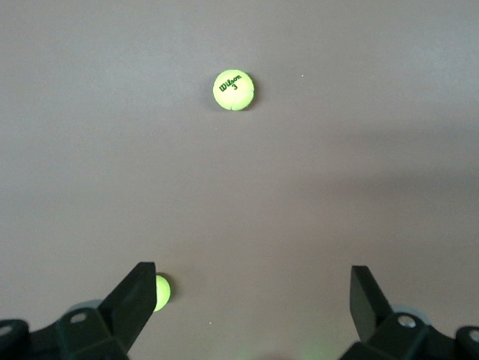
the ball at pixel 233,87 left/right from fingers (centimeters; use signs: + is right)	-5.8
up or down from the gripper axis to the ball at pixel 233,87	up
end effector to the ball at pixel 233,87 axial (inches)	15.2
